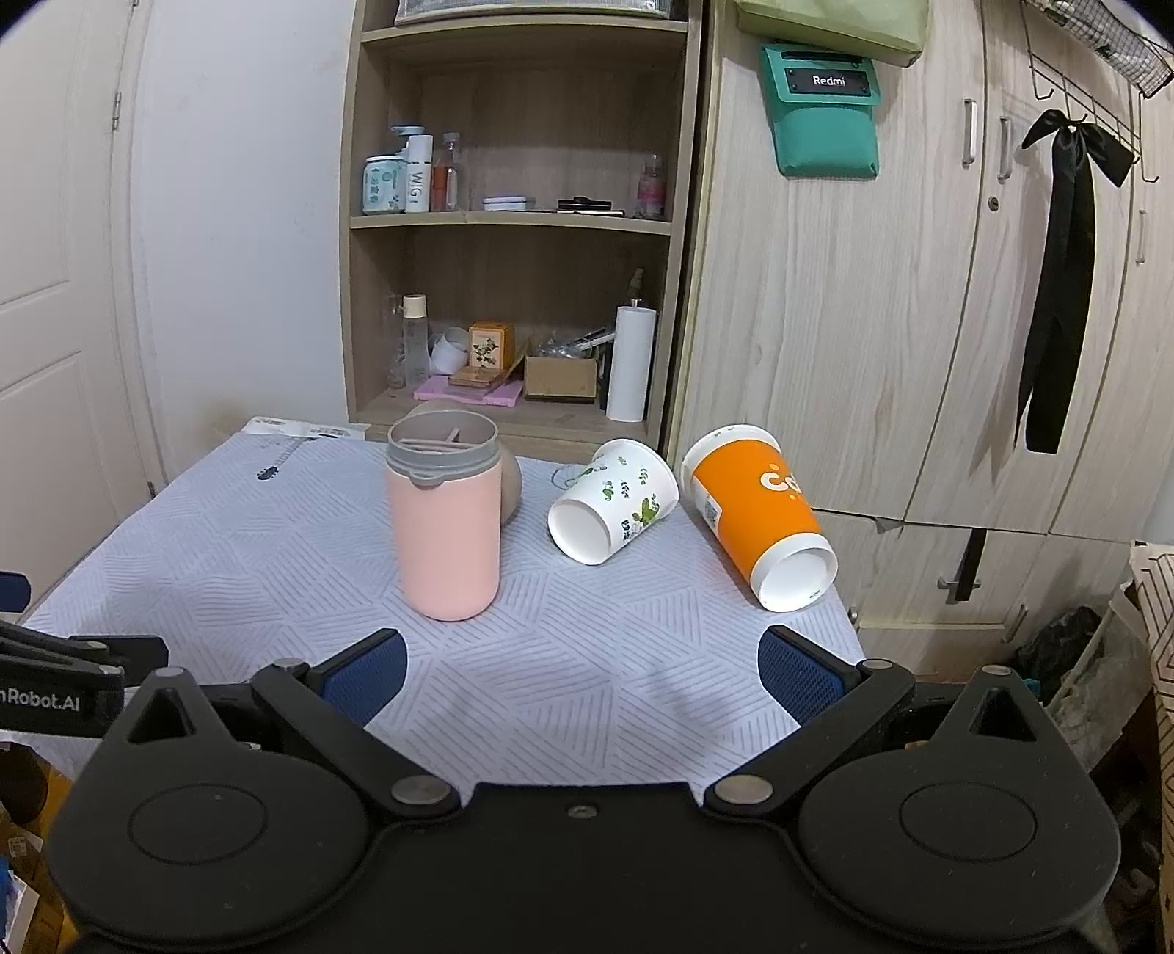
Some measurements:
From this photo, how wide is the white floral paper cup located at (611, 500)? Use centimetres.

5.8 centimetres

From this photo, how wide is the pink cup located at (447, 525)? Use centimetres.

5.8 centimetres

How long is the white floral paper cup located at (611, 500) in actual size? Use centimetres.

10.0 centimetres

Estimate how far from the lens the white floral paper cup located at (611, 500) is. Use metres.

0.366 metres

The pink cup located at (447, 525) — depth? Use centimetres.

27.8 centimetres

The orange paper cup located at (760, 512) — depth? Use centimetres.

35.7 centimetres

